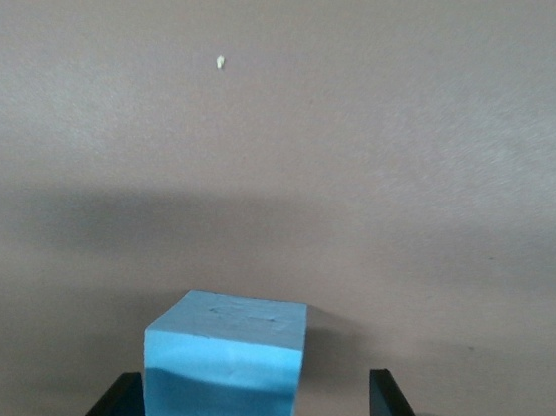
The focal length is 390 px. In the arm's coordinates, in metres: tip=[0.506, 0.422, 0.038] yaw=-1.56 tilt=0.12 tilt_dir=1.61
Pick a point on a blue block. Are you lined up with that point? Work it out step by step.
Blue block: at (224, 354)
Going straight down, the gripper lands at: (257, 381)
Error right in the picture ≈ -0.009 m
Error up in the picture ≈ 0.021 m
Picture right, in the arm's axes = (cos(yaw), sin(yaw)) = (cos(-1.56), sin(-1.56)) = (0.011, -1.000)
Picture up, in the arm's axes = (-sin(yaw), cos(yaw)) = (1.000, 0.011)
Move = error right · picture right + error up · picture up = -0.009 · (0.011, -1.000) + 0.021 · (1.000, 0.011) = (0.021, 0.009) m
Target = tip + move = (0.506, 0.422) + (0.021, 0.009) = (0.527, 0.431) m
Length of the move = √(0.021² + 0.009²) = 0.023 m
Lined up (within 0.02 m)? 0.023 ≥ 0.02, so no
